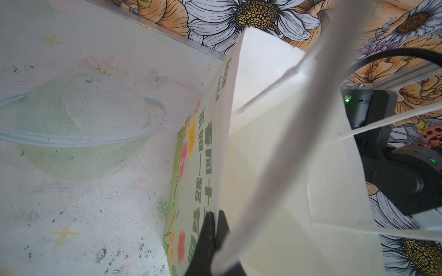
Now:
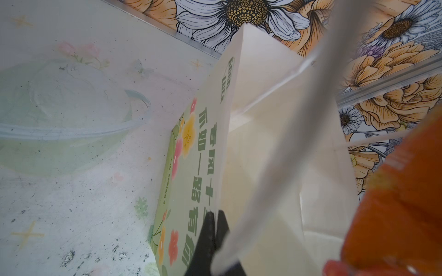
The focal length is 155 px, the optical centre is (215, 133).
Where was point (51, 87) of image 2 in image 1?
[79, 99]
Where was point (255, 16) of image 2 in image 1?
[264, 19]
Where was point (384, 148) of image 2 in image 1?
[402, 145]
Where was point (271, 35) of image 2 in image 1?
[280, 37]
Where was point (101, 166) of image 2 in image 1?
[125, 170]
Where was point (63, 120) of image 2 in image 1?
[91, 128]
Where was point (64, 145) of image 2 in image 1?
[93, 151]
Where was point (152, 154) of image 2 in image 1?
[170, 158]
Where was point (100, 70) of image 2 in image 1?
[121, 80]
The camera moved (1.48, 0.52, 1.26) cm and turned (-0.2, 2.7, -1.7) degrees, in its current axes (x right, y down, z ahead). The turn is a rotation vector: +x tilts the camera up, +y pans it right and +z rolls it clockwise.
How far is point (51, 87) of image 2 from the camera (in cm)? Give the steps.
Match in image 1: (79, 99)
Lens distortion: small
Without the rotation = (79, 99) rotated by (0.2, -2.7, 1.7) degrees = (67, 93)
Shift in x = 67 - 51 = 16 px
Pixels from centre = 67 - 215 = -148 px
Depth = (focal length * move right - pixels from centre * move ahead) / shift = (155 * 1.48 - (-148) * 1.26) / 16 = (229.4 - (-186.48)) / 16 = 415.88 / 16 = 26.0 cm
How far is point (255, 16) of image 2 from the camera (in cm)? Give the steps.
Match in image 1: (264, 19)
Lens distortion: small, but non-square pixels can throw off triangulation
Estimated depth ~ 39.6 cm
